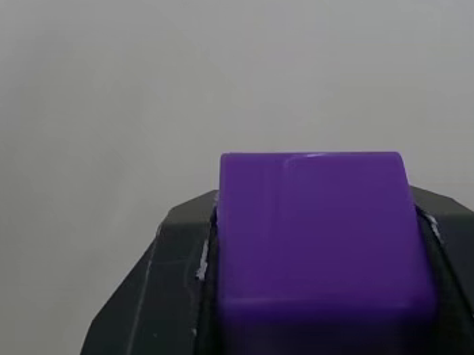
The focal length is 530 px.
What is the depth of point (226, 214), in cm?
7.6
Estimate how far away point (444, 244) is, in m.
0.069
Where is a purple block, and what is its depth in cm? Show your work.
Location: (327, 300)
Endpoints: (219, 273), (428, 269)
Size in the image = sqrt((428 - 219)**2 + (273 - 269)**2) = 209 px
Real size ~ 2.8 cm
Distance = focal length * real size / size in the image = 530 * 2.8 / 209 = 7.1 cm
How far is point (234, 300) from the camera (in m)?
0.068
